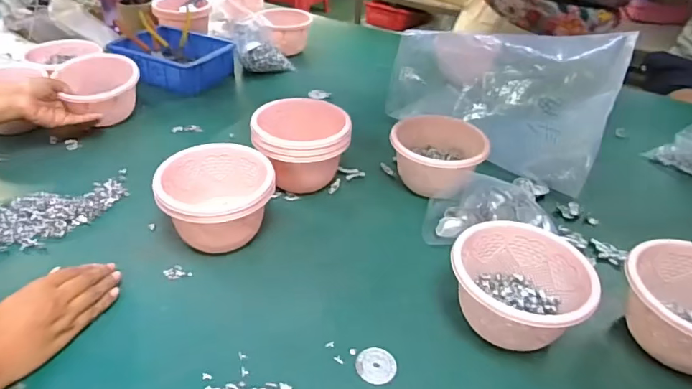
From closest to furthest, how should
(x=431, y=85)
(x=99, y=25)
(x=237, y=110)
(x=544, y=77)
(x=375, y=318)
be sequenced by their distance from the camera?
(x=375, y=318) < (x=544, y=77) < (x=431, y=85) < (x=237, y=110) < (x=99, y=25)

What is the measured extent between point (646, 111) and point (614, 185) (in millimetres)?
212

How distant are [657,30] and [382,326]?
145.6 centimetres

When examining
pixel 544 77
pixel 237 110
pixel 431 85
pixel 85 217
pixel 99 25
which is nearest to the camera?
pixel 85 217

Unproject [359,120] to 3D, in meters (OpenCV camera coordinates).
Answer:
(0.026, -0.147, 0.957)

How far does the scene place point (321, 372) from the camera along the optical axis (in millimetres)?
517

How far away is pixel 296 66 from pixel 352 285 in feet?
2.422

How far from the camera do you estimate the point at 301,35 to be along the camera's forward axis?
1.197 m

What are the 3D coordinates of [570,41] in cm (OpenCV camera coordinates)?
(40.2, -27.6, 87.2)

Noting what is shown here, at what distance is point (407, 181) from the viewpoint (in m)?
0.768

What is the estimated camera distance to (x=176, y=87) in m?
1.009

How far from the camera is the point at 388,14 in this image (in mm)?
2230

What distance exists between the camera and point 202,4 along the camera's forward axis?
1237 mm

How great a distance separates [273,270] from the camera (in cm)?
63.3

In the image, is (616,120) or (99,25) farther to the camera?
(99,25)

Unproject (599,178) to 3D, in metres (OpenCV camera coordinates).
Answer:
(0.509, -0.034, 0.990)

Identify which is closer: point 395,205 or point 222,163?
point 222,163

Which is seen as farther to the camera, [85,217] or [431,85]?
[431,85]

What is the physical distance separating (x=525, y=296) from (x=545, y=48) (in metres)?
0.502

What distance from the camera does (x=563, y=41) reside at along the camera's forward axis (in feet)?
2.876

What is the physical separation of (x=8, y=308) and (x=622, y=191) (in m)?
1.009

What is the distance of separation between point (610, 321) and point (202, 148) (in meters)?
0.569

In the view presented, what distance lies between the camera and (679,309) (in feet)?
2.002
